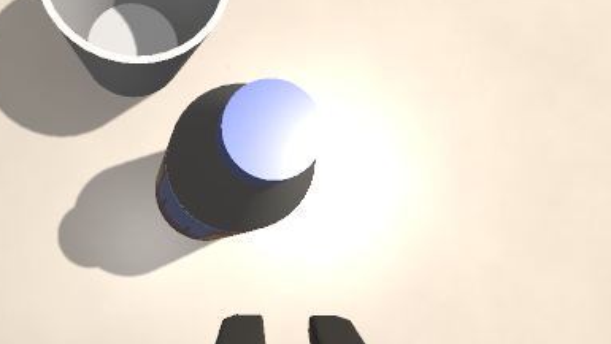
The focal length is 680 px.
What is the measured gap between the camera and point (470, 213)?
392mm

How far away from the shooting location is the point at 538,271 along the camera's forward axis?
15.68 inches

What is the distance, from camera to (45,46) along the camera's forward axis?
34.3 centimetres

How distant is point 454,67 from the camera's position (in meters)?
0.402

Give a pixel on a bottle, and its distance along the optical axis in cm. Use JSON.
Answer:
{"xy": [251, 146], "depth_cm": 19.3}

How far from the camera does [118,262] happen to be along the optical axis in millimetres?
339

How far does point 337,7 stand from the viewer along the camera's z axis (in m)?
0.388

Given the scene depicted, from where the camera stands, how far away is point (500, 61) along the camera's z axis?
41.0 cm

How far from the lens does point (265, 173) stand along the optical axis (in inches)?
7.60

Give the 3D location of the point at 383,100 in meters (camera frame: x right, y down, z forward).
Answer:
(0.043, -0.040, 0.388)

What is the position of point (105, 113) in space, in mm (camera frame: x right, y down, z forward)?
(-105, -31, 347)

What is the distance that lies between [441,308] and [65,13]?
0.248 metres
